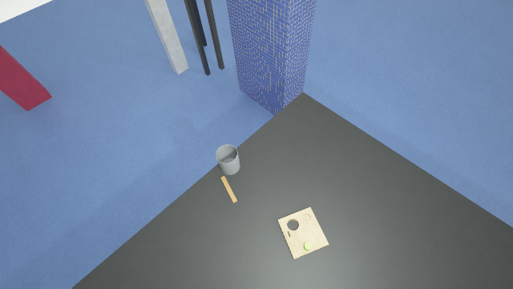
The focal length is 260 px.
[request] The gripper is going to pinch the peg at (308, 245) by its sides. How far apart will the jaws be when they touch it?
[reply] 22 millimetres
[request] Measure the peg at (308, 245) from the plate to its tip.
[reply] 25 millimetres
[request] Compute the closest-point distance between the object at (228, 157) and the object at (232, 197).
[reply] 10 millimetres
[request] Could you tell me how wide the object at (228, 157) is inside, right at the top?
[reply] 79 millimetres
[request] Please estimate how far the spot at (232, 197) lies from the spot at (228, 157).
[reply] 170 millimetres
